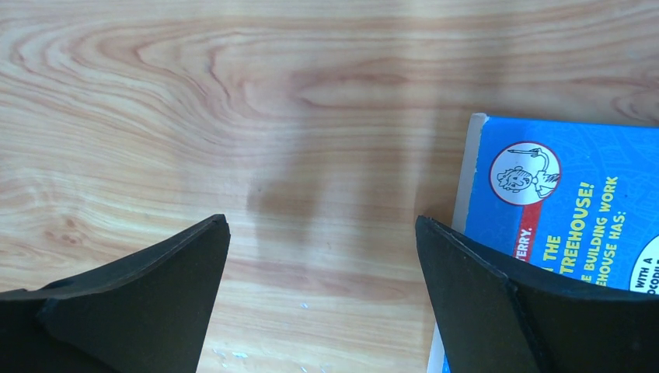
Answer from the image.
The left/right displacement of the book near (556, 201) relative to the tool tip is 9.1 cm right.
